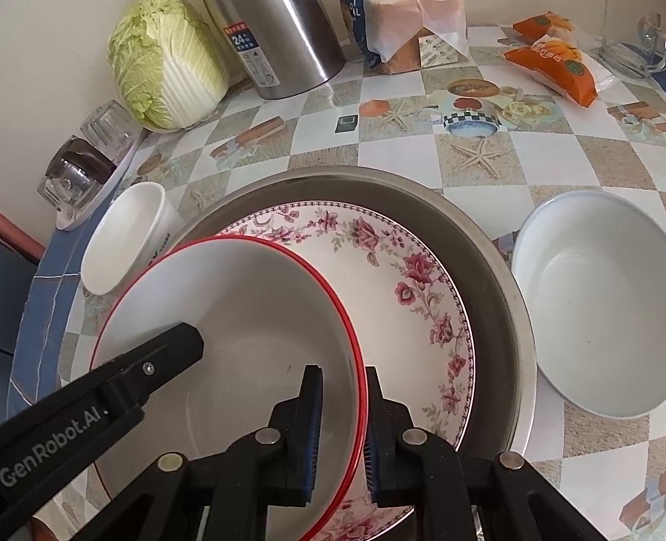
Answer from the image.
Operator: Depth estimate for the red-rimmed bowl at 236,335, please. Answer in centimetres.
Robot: 14.9 centimeters
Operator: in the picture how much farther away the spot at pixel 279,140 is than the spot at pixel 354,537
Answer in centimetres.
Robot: 21.2 centimeters
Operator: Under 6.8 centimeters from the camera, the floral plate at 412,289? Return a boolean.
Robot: false
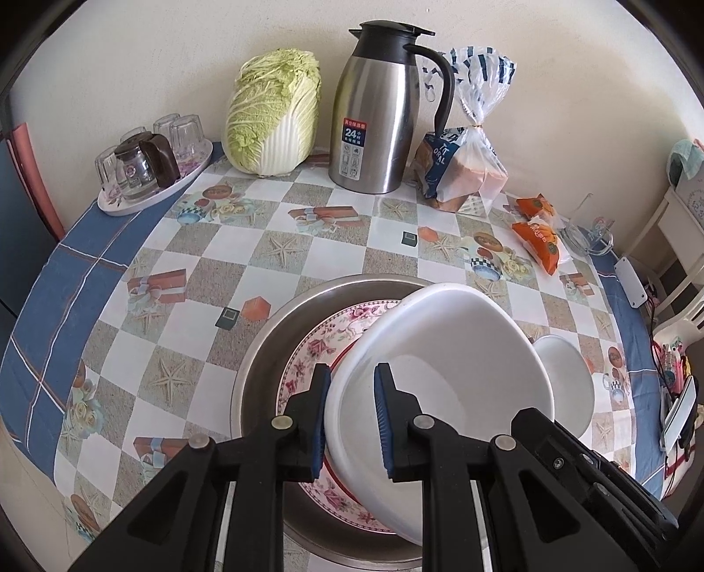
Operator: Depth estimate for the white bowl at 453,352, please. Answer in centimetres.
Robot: 13.9 centimeters
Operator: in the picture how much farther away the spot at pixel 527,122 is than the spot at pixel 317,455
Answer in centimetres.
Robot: 27.3 centimeters
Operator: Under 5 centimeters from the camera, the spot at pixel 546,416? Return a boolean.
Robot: false
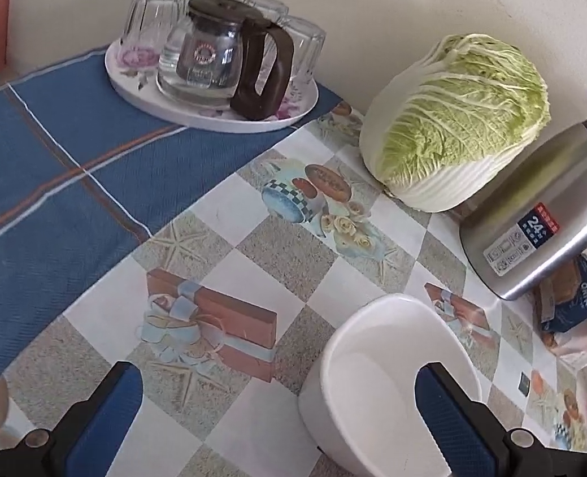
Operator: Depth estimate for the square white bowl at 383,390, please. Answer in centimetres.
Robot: 23.0 centimeters
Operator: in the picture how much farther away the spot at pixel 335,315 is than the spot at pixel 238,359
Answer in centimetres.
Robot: 4.9 centimeters
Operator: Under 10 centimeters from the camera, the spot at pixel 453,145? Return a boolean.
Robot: false
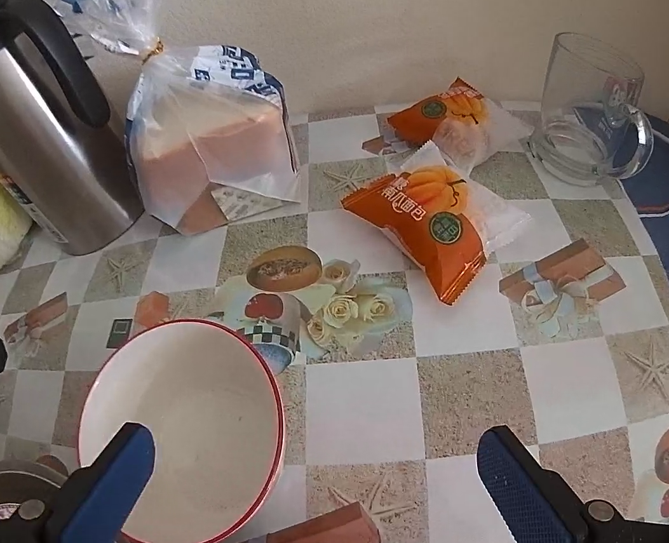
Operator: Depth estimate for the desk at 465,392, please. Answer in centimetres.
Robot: 20.8 centimeters
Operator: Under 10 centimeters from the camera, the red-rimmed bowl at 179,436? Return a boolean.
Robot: false
